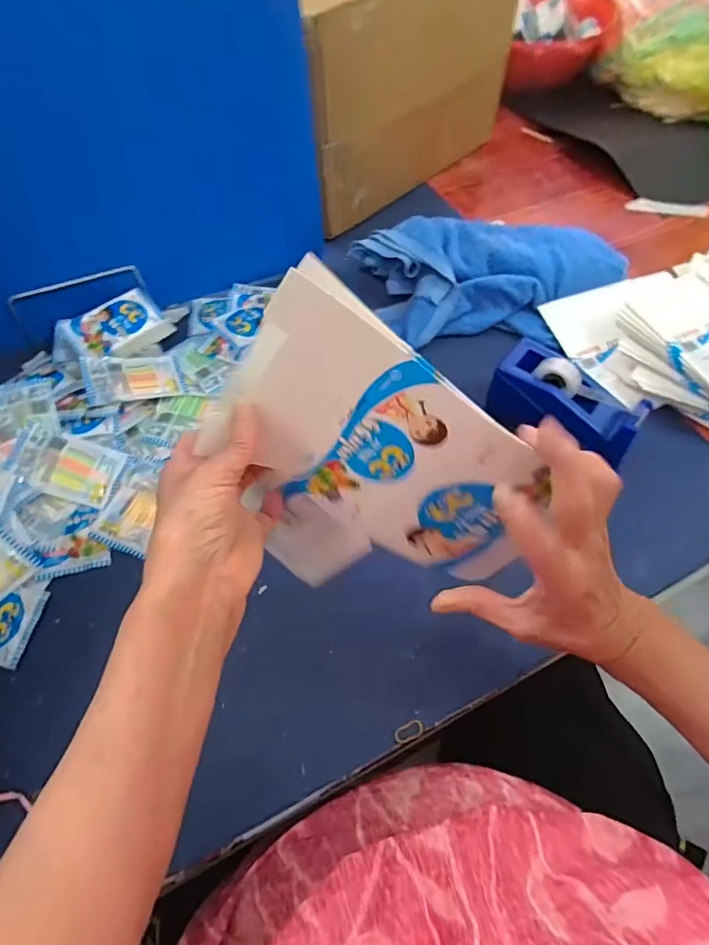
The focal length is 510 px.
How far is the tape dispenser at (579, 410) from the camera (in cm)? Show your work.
Endpoints: (495, 370), (631, 444)
Real size ≈ 15.8 cm
Apparent size = √((631 - 495)² + (444 - 370)²) = 155 px
Depth = focal length · real size / apparent size = 510 · 15.8 / 155 = 52.0 cm
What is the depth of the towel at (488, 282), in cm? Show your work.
Endpoints: (361, 266), (626, 259)
Real size ≈ 33.9 cm
Apparent size = √((626 - 361)² + (266 - 259)²) = 265 px
Depth = focal length · real size / apparent size = 510 · 33.9 / 265 = 65.2 cm
